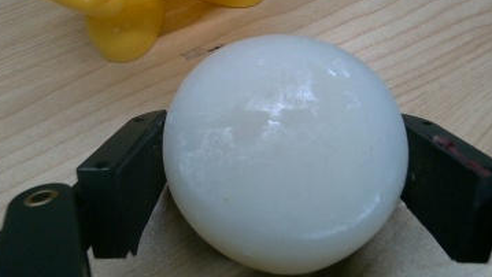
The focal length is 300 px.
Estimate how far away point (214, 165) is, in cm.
7.1
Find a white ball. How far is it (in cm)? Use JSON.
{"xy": [285, 141], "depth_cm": 7.1}
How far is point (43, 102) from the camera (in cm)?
12.1
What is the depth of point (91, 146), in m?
0.112
